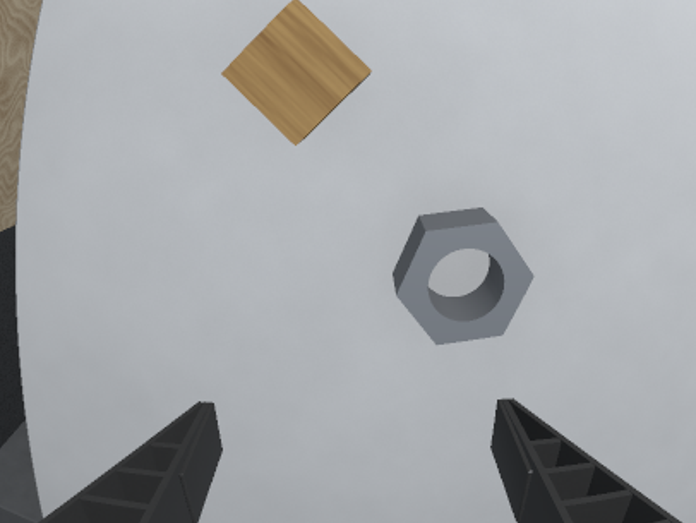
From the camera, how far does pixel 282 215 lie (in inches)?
6.75

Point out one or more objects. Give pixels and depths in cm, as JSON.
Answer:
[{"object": "block", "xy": [295, 71], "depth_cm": 12.9}, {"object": "nut", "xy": [470, 307], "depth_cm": 16.9}]

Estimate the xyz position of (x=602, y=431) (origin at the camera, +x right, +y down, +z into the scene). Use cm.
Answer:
(11.1, 7.6, 19.9)

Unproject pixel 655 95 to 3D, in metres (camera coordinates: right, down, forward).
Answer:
(0.110, -0.059, 0.154)

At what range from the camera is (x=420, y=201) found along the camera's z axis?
0.554ft

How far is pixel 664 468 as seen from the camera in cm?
20.8

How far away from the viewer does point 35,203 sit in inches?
6.77

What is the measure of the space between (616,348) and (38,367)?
245mm

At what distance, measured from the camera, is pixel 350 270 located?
17.7cm

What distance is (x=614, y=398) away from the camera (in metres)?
0.194

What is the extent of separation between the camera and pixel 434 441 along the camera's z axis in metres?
0.201

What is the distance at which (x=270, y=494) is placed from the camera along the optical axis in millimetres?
213
